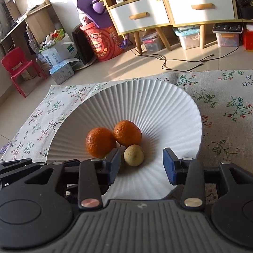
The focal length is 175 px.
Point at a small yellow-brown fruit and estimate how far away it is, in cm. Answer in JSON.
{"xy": [133, 154], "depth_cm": 19.2}
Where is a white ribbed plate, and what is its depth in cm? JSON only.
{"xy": [166, 101], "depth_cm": 23.5}
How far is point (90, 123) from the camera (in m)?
0.266
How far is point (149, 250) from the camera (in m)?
0.036
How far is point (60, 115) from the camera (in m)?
0.358
